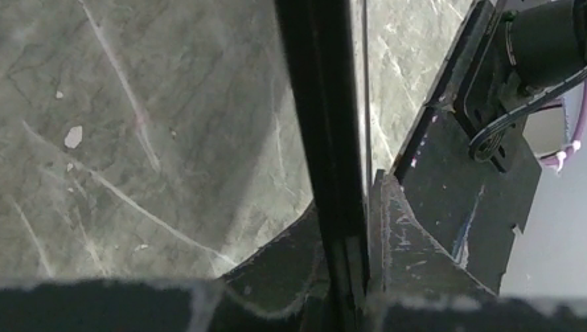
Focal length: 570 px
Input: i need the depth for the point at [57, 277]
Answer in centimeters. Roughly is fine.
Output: The camera is 21 centimeters from the point at [57, 277].
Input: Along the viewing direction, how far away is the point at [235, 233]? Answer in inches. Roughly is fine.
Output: The camera is 10 inches from the point at [235, 233].
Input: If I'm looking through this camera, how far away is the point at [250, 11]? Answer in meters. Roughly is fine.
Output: Roughly 0.27 meters.
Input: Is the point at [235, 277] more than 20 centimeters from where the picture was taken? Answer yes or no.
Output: no
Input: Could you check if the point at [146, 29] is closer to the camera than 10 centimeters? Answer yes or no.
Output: no
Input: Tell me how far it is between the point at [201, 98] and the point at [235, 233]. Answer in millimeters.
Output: 59 millimeters
